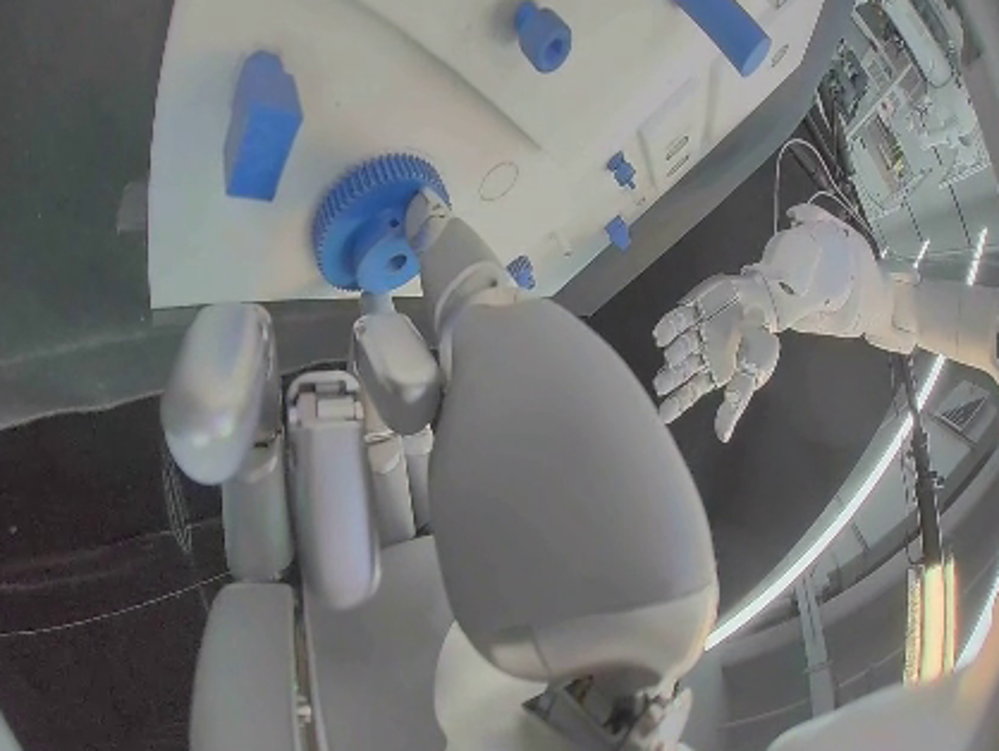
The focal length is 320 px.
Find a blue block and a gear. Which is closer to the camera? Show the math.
Blue block: at (261, 125), depth ≈ 5.2 cm
Gear: at (376, 230), depth ≈ 11.5 cm
Comparison: 5.2 < 11.5
Closer: blue block
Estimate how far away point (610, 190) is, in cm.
23.3
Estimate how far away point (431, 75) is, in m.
0.091
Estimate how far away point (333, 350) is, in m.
0.222
